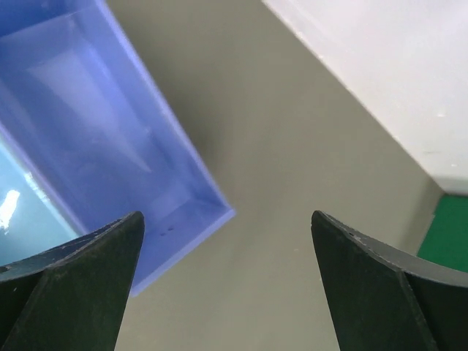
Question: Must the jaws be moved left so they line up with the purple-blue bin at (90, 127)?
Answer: yes

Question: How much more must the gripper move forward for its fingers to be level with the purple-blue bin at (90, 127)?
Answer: Looks like 80 mm.

